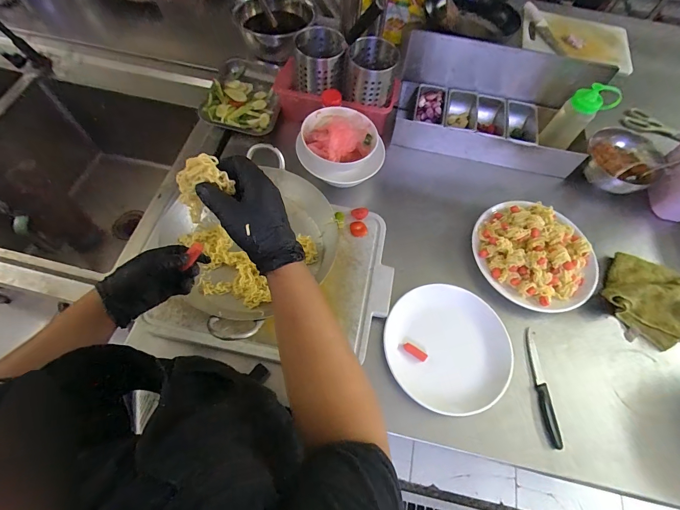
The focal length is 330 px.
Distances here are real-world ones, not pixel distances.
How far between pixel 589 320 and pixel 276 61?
1.050 m

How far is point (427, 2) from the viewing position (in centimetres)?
104.8

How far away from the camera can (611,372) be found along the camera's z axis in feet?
2.074

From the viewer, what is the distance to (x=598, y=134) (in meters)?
0.837

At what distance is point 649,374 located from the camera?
24.92 inches

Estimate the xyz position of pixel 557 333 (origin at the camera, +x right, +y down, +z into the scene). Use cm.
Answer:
(43.5, 15.7, 66.6)

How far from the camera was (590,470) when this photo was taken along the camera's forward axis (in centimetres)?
54.8

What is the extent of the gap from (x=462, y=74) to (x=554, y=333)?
0.652 m

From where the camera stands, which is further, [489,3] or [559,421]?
[489,3]

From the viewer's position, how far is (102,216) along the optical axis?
1.439 meters

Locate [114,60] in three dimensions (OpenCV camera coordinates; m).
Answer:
(-0.709, -0.611, 1.047)

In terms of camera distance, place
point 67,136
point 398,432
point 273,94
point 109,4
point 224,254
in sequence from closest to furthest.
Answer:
1. point 398,432
2. point 224,254
3. point 273,94
4. point 67,136
5. point 109,4

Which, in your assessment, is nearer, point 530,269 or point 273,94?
point 530,269

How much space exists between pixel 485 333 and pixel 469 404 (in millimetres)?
133

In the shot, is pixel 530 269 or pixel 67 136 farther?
pixel 67 136

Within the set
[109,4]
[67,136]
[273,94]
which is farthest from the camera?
[109,4]

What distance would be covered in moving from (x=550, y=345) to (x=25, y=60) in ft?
5.283

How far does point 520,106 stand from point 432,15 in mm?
512

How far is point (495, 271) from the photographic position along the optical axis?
693mm

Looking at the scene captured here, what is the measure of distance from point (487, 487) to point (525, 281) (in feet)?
3.285

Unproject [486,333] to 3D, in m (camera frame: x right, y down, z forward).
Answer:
(0.277, 0.148, 0.629)

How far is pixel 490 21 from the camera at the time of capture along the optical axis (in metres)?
1.160

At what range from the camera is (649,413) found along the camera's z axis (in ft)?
1.963
